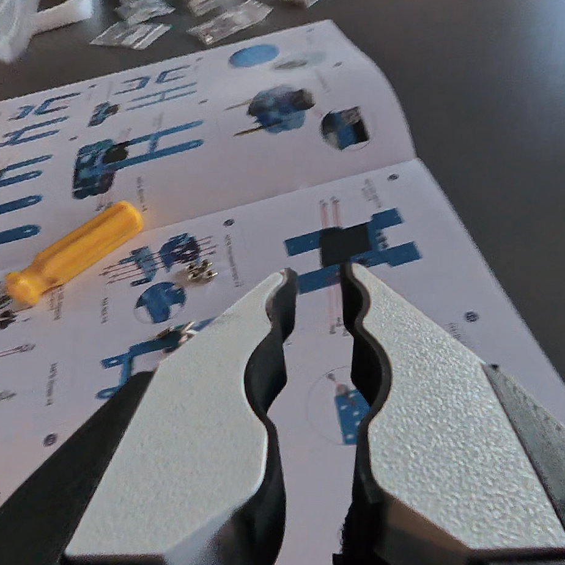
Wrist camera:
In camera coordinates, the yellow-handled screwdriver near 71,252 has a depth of 24.9cm.
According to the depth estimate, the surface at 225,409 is 8.6cm from the camera.
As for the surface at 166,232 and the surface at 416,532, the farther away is the surface at 166,232.
